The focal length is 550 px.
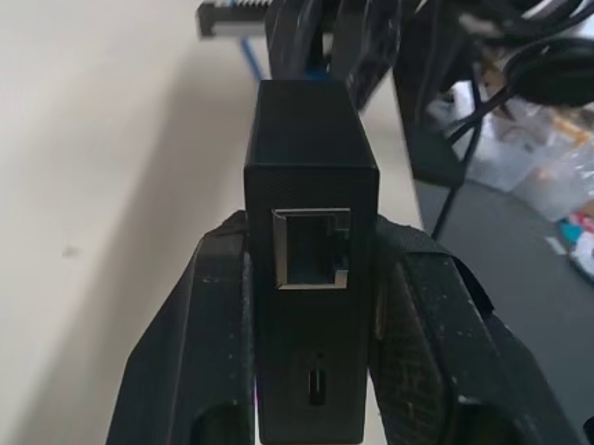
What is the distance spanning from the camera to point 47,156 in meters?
0.22

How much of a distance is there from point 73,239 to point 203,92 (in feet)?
0.49

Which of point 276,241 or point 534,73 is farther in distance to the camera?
point 534,73

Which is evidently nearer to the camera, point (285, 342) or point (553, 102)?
point (285, 342)

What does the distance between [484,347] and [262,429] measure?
0.150 feet

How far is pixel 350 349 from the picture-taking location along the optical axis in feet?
0.28

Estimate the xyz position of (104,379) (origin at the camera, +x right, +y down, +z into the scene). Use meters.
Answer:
(-0.058, 0.047, 0.163)

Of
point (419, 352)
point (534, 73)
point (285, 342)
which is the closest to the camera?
point (419, 352)

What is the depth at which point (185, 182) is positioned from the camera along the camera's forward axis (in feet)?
0.82

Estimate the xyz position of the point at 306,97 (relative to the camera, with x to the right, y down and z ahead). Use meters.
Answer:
(0.002, -0.024, 0.105)

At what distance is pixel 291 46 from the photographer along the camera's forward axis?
0.16 meters

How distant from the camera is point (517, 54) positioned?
34.8 centimetres

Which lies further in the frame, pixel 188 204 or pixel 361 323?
pixel 188 204

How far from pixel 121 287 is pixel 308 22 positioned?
0.11 metres

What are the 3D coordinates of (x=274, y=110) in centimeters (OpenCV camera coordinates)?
(-0.4, -2.0, 9.8)

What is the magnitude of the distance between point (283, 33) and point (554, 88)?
253 millimetres

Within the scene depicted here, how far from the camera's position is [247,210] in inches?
3.14

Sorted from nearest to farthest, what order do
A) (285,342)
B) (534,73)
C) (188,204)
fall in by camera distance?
1. (285,342)
2. (188,204)
3. (534,73)

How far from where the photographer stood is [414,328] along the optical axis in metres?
0.07

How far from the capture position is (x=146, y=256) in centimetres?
20.7

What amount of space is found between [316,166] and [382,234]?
0.052 ft

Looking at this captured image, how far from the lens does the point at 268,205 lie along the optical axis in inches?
3.15

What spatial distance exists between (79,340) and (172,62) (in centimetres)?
21.4
